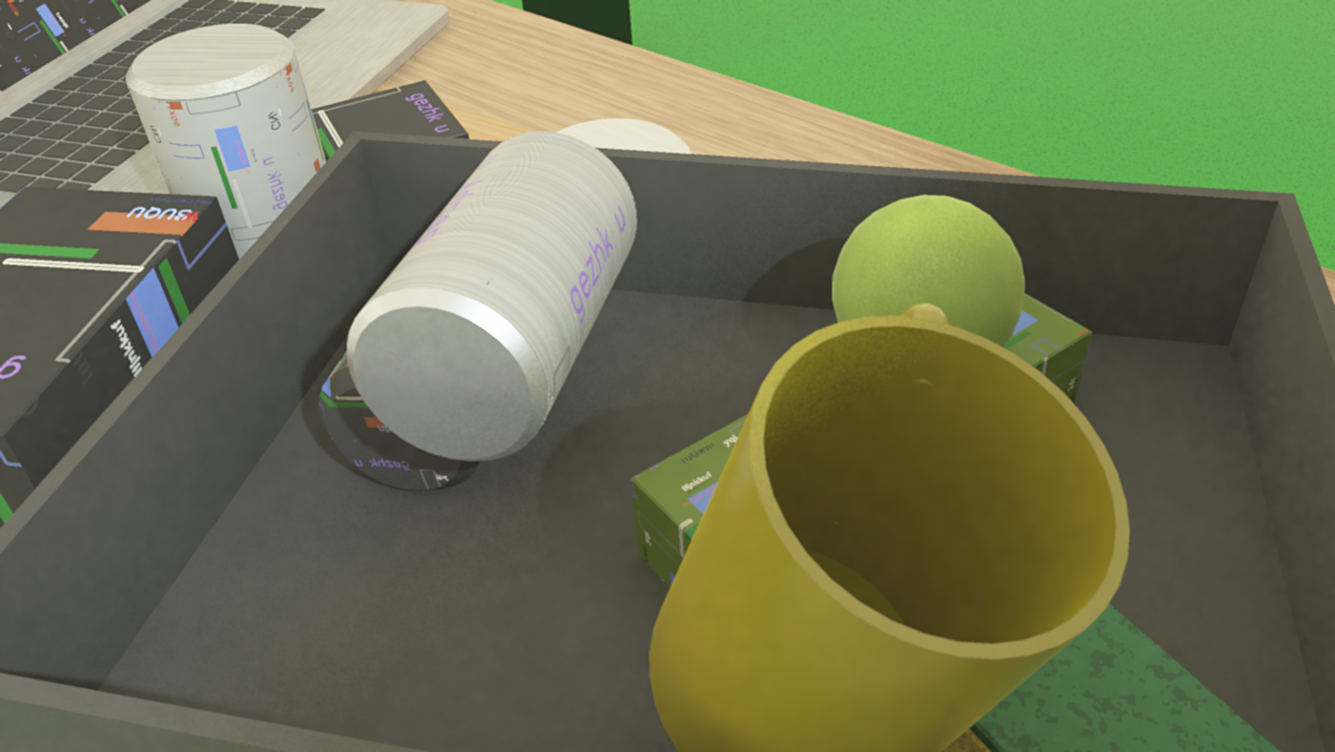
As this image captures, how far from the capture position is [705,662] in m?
0.269

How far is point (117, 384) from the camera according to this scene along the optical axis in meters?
0.446

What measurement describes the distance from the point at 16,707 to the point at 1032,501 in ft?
0.865

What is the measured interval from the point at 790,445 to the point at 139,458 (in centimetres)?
23.3

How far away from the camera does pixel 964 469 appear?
0.946 ft

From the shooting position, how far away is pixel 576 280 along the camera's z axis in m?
0.371

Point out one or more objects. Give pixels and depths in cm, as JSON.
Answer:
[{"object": "mug", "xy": [903, 524], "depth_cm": 31.6}, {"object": "can", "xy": [229, 121], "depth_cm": 49.3}]

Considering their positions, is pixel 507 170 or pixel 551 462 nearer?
pixel 507 170

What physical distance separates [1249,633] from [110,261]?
1.489 feet

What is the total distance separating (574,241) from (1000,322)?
0.477 ft

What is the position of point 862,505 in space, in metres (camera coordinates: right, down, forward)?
(0.055, 0.037, 0.319)

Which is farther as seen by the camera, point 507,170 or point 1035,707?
point 507,170

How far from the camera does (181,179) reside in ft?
1.683

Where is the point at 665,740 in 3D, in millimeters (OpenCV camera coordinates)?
(-1, 114, 352)

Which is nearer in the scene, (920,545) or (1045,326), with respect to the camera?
(920,545)

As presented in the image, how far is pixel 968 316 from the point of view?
0.371m

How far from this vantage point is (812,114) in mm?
669

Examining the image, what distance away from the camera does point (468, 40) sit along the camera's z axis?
30.55 inches
